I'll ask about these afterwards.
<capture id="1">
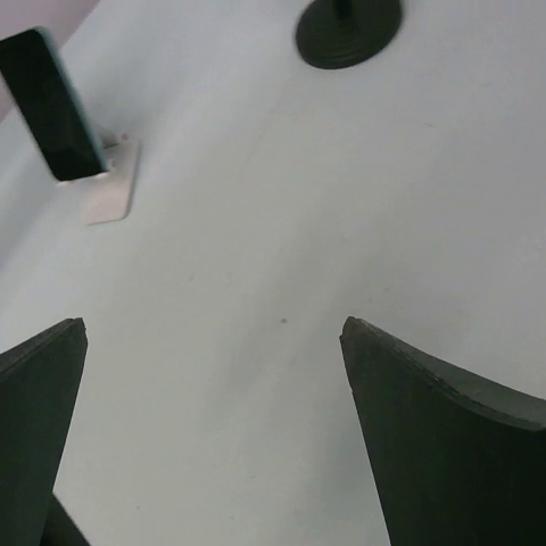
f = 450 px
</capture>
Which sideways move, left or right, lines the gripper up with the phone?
left
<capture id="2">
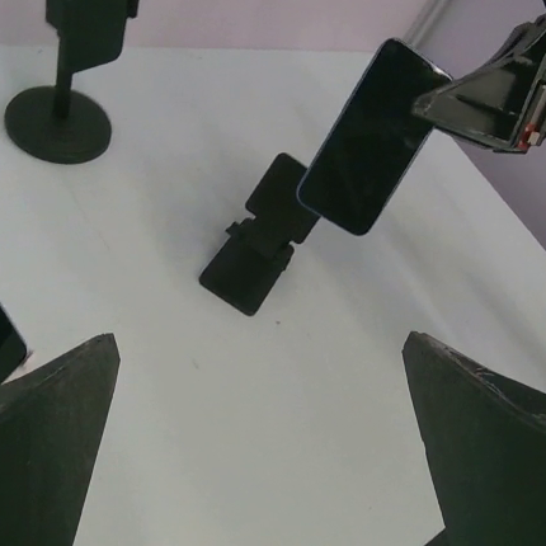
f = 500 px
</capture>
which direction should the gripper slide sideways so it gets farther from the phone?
left
